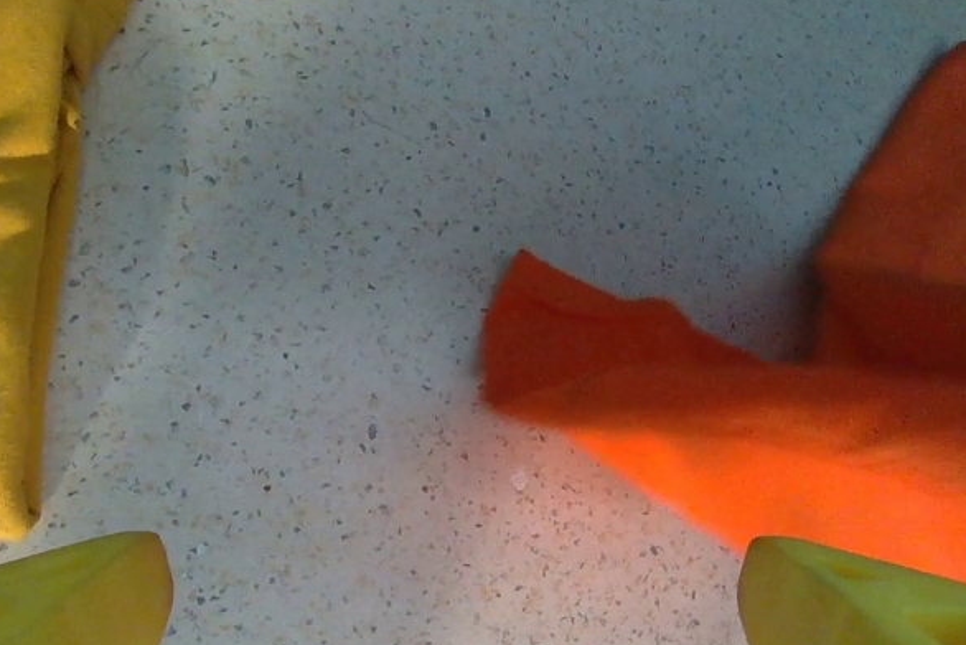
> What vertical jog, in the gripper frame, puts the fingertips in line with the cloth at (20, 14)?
72 millimetres up.
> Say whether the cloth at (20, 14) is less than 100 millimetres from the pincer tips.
No.
